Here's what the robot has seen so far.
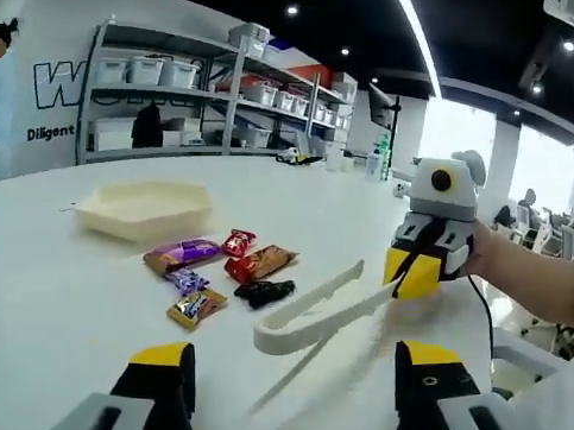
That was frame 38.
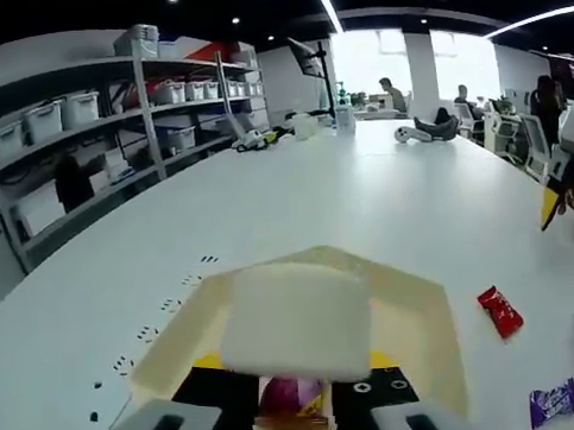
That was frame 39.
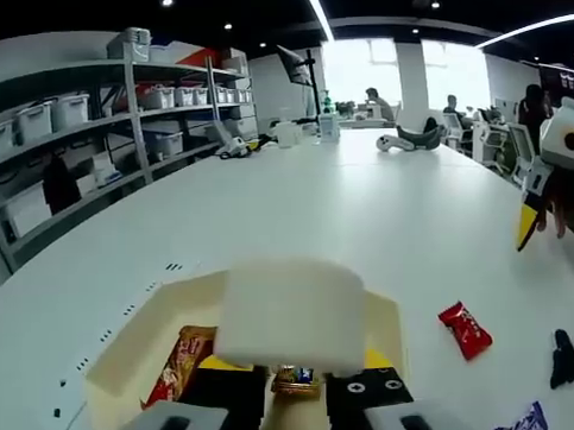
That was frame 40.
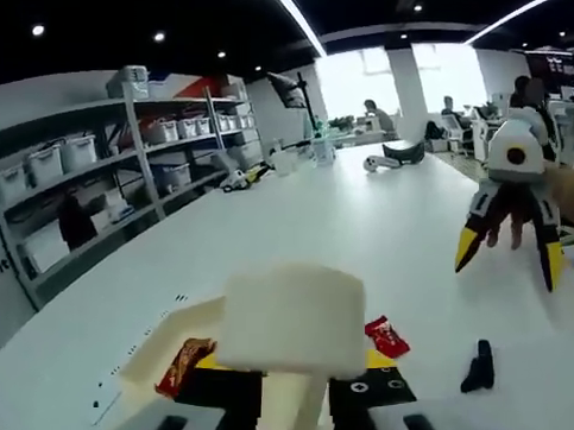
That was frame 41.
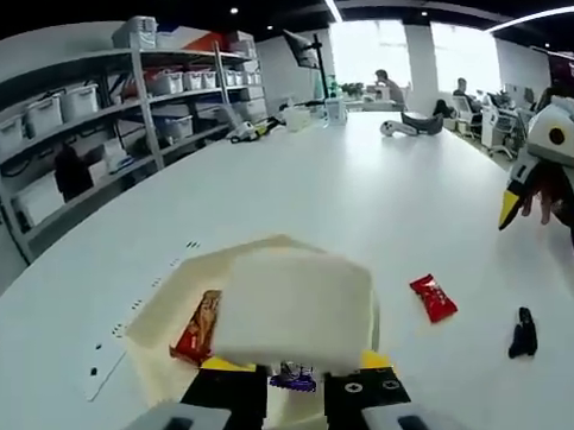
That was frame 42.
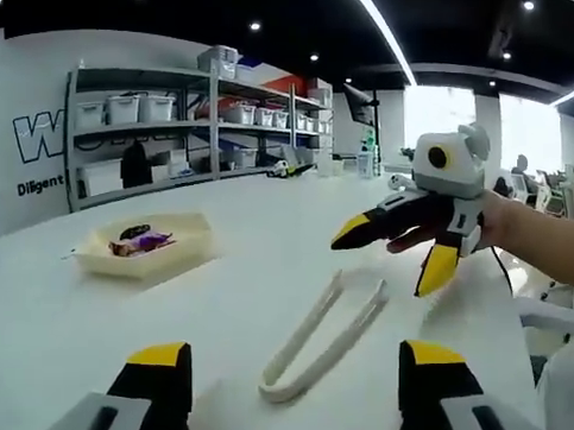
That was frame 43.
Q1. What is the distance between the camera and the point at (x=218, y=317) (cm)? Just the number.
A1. 18.6

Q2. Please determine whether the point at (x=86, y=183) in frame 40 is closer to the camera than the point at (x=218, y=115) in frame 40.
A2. yes

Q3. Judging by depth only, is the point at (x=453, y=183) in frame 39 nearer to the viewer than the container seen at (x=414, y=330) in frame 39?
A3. no

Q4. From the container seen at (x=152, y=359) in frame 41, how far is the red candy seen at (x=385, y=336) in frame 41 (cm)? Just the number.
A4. 24.8

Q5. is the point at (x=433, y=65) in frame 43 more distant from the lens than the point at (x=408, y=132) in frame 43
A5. no

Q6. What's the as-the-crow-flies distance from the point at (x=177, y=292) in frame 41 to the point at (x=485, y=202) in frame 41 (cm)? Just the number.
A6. 47.5

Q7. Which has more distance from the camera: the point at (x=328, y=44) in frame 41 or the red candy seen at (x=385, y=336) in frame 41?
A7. point at (x=328, y=44) in frame 41

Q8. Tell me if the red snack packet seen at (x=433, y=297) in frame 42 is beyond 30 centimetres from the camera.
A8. no

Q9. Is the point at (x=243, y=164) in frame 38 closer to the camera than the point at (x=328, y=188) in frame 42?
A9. no

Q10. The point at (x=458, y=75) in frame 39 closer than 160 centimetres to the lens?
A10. no

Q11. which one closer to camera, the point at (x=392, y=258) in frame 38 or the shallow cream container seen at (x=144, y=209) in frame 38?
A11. point at (x=392, y=258) in frame 38

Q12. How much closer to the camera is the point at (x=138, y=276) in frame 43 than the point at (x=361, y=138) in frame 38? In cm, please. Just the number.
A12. 480.3

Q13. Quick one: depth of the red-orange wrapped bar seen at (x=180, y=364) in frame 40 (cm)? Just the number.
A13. 13.0

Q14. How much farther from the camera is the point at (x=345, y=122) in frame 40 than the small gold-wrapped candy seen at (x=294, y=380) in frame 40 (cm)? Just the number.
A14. 295.3

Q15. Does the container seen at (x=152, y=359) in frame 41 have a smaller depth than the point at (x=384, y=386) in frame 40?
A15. no

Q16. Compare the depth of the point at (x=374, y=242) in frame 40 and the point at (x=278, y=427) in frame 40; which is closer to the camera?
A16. point at (x=278, y=427) in frame 40

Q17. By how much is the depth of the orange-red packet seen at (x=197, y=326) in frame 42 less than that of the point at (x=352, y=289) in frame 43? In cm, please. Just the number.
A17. 4.1

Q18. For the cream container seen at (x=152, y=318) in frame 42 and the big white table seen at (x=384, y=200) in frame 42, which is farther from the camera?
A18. big white table

